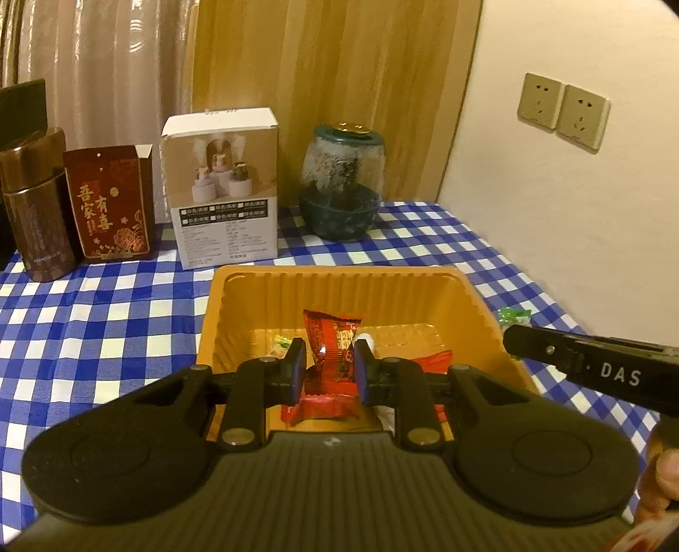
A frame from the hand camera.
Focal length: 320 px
<question>Depth reading at the pale curtain at (106, 64)?
A) 383 mm
B) 803 mm</question>
<answer>B</answer>
<question>distance camera the spot at pixel (122, 205)
A) 1715 mm
B) 577 mm
C) 995 mm
D) 335 mm</question>
<answer>D</answer>
<question>How far does the orange tray at (238, 297) sit from the yellowish wrapper at (278, 344)?
A) 33 mm
B) 61 mm
C) 17 mm</question>
<answer>B</answer>
<question>What depth does the camera see the orange tray at (238, 297) at?
A) 307 mm
B) 471 mm
C) 200 mm
D) 130 mm</question>
<answer>A</answer>
